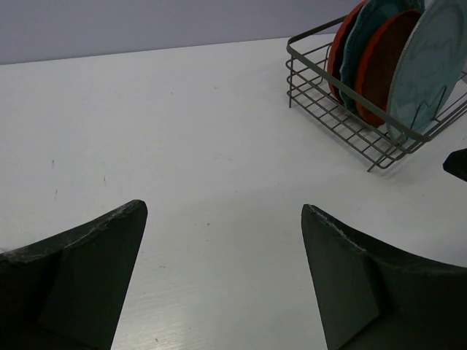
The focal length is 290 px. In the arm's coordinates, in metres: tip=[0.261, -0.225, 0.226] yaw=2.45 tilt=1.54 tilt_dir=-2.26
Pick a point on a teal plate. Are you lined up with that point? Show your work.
Teal plate: at (376, 11)
Where the gripper would land, going straight down: (208, 307)
Gap right in the picture ≈ 0.211 m
Gap up in the picture ≈ 0.363 m
Picture right, in the arm's axes = (cos(yaw), sin(yaw)) = (cos(2.45), sin(2.45)) = (-0.770, 0.638)
Picture up, in the arm's axes = (-sin(yaw), cos(yaw)) = (-0.638, -0.770)
Move = gap right × picture right + gap up × picture up = 0.211 × (-0.770, 0.638) + 0.363 × (-0.638, -0.770) = (-0.394, -0.145) m
Target = tip + move = (0.261, -0.225) + (-0.394, -0.145) = (-0.133, -0.370) m
Distance to move = √((-0.394)² + (-0.145)²) = 0.420 m
Lined up (within 0.02 m)? 0.420 ≥ 0.02, so no
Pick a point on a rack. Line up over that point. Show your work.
Rack: at (368, 144)
Where the gripper would land, going straight down: (208, 307)
Gap right in the picture ≈ 0.235 m
Gap up in the picture ≈ 0.241 m
Picture right, in the arm's axes = (cos(yaw), sin(yaw)) = (cos(2.45), sin(2.45)) = (-0.770, 0.638)
Picture up, in the arm's axes = (-sin(yaw), cos(yaw)) = (-0.638, -0.770)
Move = gap right × picture right + gap up × picture up = 0.235 × (-0.770, 0.638) + 0.241 × (-0.638, -0.770) = (-0.335, -0.036) m
Target = tip + move = (0.261, -0.225) + (-0.335, -0.036) = (-0.074, -0.261) m
Distance to move = √((-0.335)² + (-0.036)²) = 0.337 m
Lined up to begin with (within 0.02 m)? 0.337 ≥ 0.02, so no
